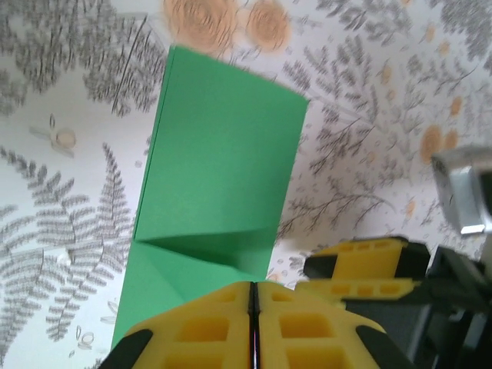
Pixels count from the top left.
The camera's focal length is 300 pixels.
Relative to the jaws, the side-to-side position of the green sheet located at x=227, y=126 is 1.4 centimeters to the left.
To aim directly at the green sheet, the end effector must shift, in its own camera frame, up.
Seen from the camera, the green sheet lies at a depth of 17.5 centimeters.
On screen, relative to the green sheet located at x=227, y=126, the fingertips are lower.
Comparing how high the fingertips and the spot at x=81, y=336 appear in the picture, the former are higher.
